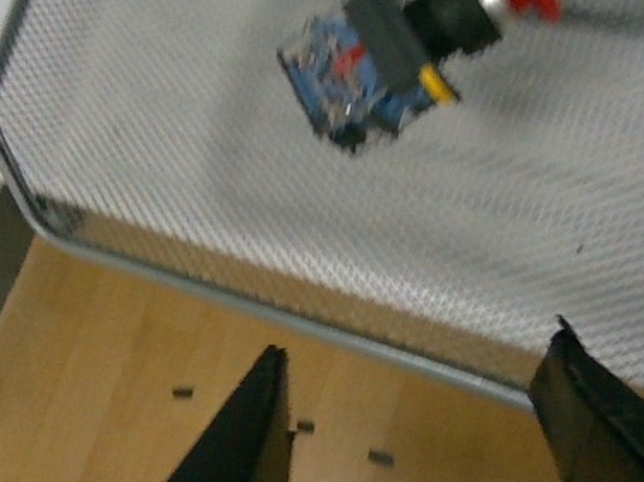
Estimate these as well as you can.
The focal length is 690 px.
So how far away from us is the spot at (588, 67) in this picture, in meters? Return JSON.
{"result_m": 0.287}
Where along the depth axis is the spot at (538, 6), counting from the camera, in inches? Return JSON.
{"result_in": 7.7}
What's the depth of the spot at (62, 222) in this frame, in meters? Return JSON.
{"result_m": 0.262}
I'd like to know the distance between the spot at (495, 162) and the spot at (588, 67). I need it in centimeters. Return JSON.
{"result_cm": 5.6}
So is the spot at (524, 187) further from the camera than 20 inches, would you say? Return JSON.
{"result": false}
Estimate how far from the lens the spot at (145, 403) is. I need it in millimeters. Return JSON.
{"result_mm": 1209}
